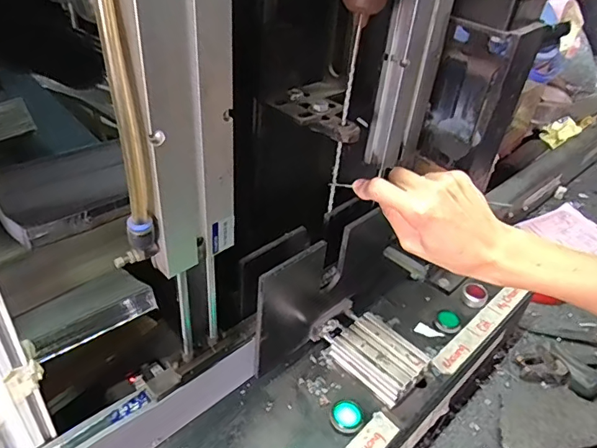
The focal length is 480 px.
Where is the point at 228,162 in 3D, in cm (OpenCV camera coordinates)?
(-4.4, -3.8, 29.7)

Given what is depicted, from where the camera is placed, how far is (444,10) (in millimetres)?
384

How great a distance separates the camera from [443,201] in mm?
356

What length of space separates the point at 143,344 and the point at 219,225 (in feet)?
0.717

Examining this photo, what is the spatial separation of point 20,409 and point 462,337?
0.414m

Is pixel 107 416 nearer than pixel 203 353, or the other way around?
pixel 107 416

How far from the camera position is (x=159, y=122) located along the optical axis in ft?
0.809

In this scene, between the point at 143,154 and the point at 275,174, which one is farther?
the point at 275,174

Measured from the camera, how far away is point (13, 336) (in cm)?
27.3

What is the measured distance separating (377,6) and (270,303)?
0.999 feet

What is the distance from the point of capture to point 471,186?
37.5cm

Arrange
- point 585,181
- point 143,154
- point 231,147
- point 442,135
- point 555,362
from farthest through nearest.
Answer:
point 585,181 > point 555,362 > point 442,135 > point 231,147 > point 143,154

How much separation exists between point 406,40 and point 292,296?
0.278 meters

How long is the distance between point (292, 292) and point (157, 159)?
0.291 metres

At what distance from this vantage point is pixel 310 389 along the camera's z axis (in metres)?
0.452

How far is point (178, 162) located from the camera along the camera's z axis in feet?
0.875

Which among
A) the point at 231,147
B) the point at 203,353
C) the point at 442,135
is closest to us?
the point at 231,147

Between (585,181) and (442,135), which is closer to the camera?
(442,135)

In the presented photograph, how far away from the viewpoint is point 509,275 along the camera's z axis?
0.368m

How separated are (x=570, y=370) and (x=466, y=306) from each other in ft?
0.499

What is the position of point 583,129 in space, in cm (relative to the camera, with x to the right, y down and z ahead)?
(57.6, -19.0, 96.7)

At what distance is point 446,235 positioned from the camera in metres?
0.359

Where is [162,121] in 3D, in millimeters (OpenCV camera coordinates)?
(-70, -53, 247)
